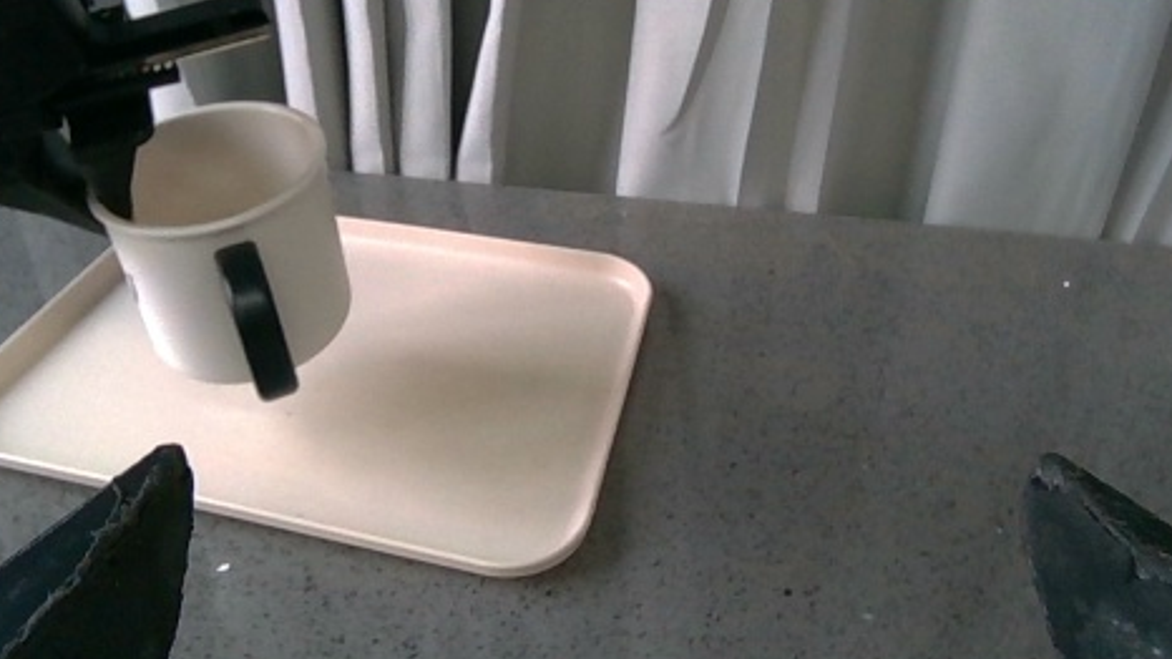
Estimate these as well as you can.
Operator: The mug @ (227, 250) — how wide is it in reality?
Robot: 0.082 m
